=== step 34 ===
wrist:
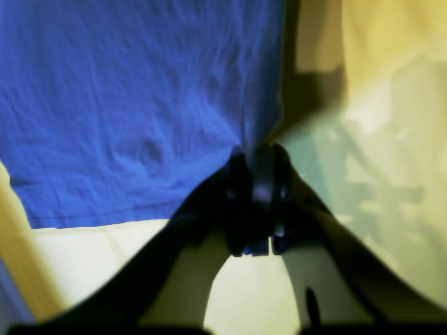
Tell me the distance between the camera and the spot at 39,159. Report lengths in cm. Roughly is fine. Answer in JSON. {"value_cm": 29}
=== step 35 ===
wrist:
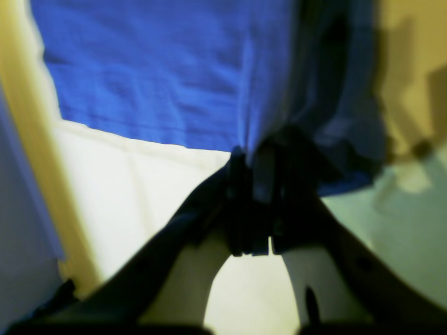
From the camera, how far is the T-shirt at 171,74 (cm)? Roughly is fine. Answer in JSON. {"value_cm": 19}
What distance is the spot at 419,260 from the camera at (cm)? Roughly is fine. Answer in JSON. {"value_cm": 14}
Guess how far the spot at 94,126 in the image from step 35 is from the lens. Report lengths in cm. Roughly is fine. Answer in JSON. {"value_cm": 27}
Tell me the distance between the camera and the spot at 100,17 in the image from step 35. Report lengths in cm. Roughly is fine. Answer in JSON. {"value_cm": 20}
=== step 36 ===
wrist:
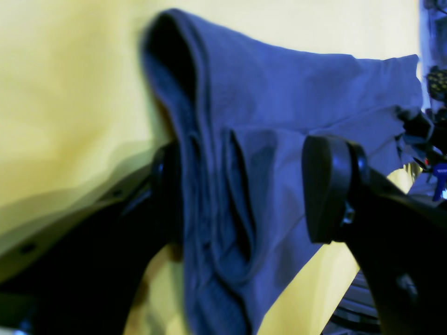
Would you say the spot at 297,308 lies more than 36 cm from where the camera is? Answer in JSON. {"value": false}
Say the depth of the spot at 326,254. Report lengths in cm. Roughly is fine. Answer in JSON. {"value_cm": 21}
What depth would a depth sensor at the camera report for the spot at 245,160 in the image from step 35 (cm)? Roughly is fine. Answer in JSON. {"value_cm": 10}
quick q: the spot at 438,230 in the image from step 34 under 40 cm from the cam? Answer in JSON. {"value": true}
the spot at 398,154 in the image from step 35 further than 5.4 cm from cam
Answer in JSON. {"value": true}
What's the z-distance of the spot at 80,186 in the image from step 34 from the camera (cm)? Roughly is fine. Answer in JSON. {"value_cm": 29}
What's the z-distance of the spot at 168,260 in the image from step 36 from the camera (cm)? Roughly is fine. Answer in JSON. {"value_cm": 11}
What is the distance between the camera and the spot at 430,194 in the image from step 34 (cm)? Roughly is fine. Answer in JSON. {"value_cm": 17}
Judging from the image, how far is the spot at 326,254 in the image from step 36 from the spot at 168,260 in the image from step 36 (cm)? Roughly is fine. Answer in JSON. {"value_cm": 16}
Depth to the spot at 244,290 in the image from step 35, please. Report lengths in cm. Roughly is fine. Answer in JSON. {"value_cm": 26}
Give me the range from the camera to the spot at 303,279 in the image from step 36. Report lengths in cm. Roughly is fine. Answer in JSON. {"value_cm": 19}
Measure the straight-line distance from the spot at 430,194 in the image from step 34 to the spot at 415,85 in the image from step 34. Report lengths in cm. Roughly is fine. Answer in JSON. {"value_cm": 8}
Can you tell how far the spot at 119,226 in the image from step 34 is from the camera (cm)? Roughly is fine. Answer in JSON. {"value_cm": 30}
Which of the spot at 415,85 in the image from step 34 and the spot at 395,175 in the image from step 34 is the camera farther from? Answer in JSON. {"value": "spot at 395,175 in the image from step 34"}
